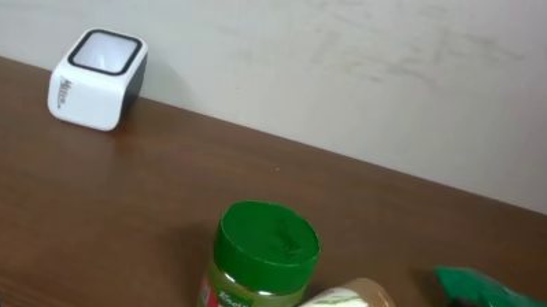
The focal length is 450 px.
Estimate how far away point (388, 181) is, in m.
0.58
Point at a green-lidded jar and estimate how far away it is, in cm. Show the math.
Position in the image: (266, 247)
Endpoints: (209, 263), (303, 291)
Size in the image = √((303 - 209)² + (291 - 263)²) = 98 px
Actual size ≈ 6.1 cm
Depth = focal length · actual size / size in the image = 450 · 6.1 / 98 = 28.0 cm
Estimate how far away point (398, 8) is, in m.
0.52
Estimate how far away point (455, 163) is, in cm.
58.9
